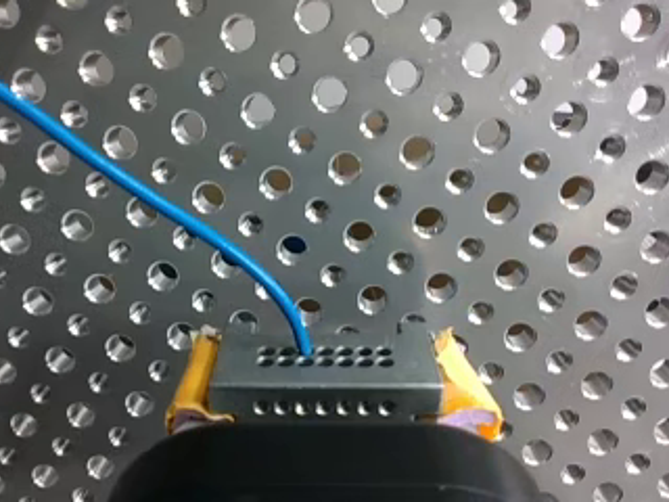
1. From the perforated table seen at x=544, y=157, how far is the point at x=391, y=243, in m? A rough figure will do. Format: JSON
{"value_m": 0.05}
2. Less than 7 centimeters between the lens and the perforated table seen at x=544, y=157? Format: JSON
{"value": false}
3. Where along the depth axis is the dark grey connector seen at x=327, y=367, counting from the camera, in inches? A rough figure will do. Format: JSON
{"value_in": 4}
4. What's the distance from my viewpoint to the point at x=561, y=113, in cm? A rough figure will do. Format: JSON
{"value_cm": 18}
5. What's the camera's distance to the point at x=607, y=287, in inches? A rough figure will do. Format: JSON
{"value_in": 7}
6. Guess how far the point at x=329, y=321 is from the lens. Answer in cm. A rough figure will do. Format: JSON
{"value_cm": 19}
